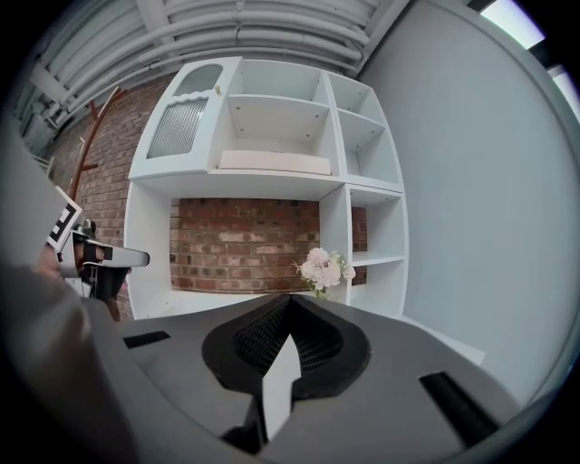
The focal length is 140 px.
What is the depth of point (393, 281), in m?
0.483
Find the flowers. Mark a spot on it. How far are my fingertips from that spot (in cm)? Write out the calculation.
Where the fingertips would meet: at (282, 292), depth: about 10.7 cm
Flowers: at (325, 267), depth: about 34.9 cm
Ahead = object depth - fingertip depth = 34.9 - 10.7 = 24.2 cm
Right of the fingertips: about 9.8 cm
Down from the fingertips: about 5.1 cm
Distance = sqrt(ahead^2 + right^2 + down^2) = sqrt(24.2^2 + 9.8^2 + 5.1^2) = 26.6 cm
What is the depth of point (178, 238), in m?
0.569
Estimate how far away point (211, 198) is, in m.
0.613
